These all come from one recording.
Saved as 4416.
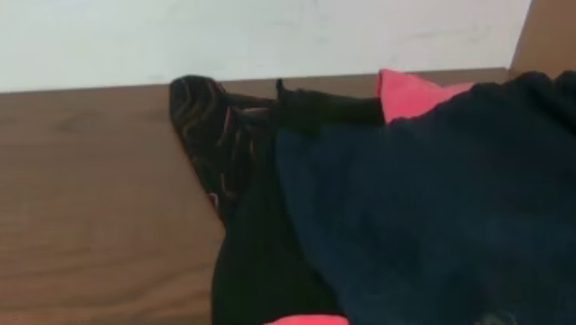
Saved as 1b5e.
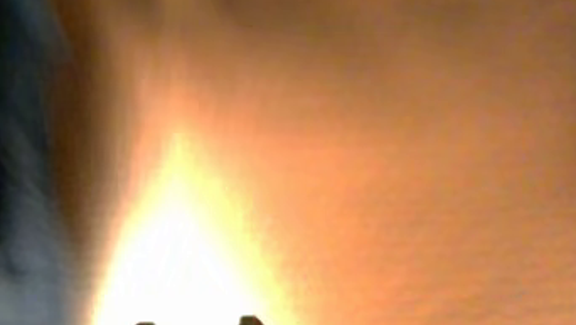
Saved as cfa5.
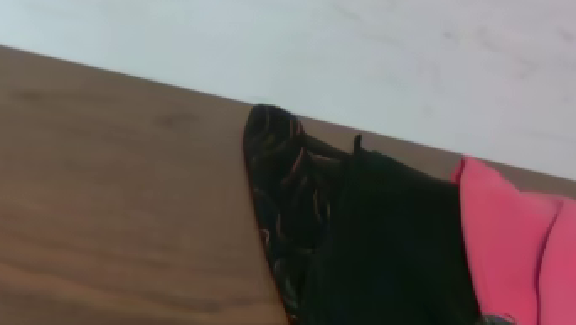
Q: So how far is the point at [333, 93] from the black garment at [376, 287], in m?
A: 0.307 metres
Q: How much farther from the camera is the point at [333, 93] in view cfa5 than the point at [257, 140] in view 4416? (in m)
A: 0.159 metres
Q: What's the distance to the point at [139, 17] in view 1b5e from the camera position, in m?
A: 0.156 metres
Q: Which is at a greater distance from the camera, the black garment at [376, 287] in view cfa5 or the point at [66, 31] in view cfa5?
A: the point at [66, 31] in view cfa5
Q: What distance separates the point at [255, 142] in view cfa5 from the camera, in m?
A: 0.531 metres
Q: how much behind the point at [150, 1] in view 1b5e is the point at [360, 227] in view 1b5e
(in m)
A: 0.029 metres
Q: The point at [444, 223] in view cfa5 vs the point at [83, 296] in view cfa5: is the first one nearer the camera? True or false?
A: false
